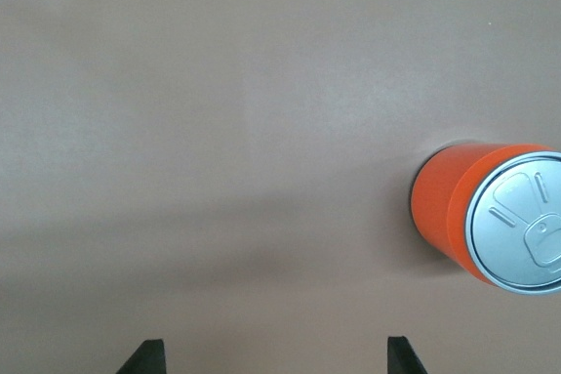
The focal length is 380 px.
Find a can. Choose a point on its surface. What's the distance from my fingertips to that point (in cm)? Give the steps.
Where the fingertips would meet: pixel (277, 343), depth ≈ 16.4 cm
Can: pixel (517, 213), depth ≈ 42.4 cm
Forward = object depth − fingertip depth = 42.4 − 16.4 = 26.0 cm
Right of the fingertips ≈ 25.5 cm
Down from the fingertips ≈ -5.1 cm
Straight-line distance = √(forward² + right² + down²) = √(26.0² + 25.5² + (-5.1)²) = 36.8 cm
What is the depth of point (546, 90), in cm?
59.2
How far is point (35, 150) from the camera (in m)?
0.621
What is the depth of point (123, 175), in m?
0.626
